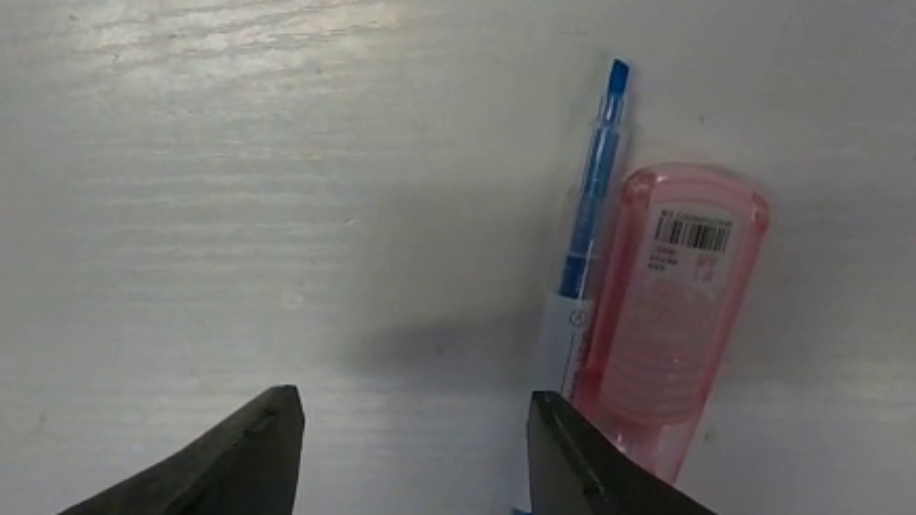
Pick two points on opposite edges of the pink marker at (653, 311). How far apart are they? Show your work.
Real size ≈ 2.5 cm
Endpoints: (601, 293), (728, 337)
Size in the image = √((728 − 601)² + (337 − 293)²) = 134 px
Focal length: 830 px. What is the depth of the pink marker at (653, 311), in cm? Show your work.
Depth = focal length × real size ÷ size in the image = 830 × 2.5 ÷ 134 = 15.5 cm
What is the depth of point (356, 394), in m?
0.178
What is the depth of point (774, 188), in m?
0.158
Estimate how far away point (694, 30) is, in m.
0.151
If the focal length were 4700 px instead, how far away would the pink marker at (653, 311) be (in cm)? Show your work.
Depth = focal length × real size ÷ size in the image = 4700 × 2.5 ÷ 134 = 87.7 cm
